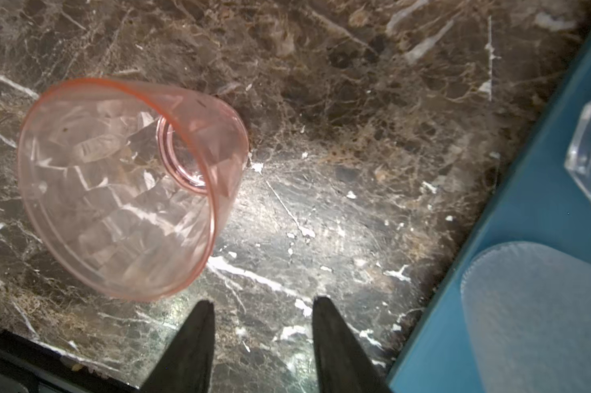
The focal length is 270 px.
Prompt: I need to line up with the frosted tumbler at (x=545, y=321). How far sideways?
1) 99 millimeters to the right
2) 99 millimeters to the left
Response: 1

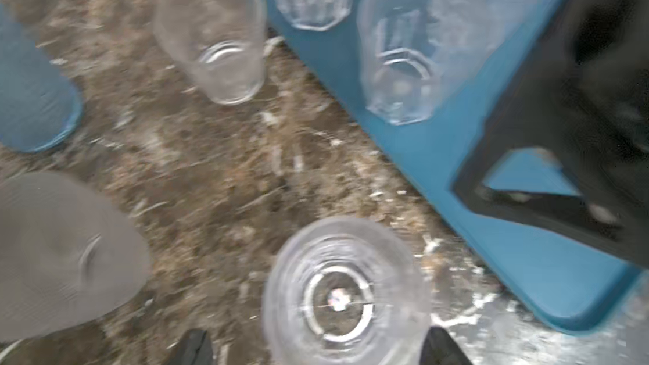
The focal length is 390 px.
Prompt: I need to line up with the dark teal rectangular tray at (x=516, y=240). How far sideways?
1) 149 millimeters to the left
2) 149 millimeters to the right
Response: 2

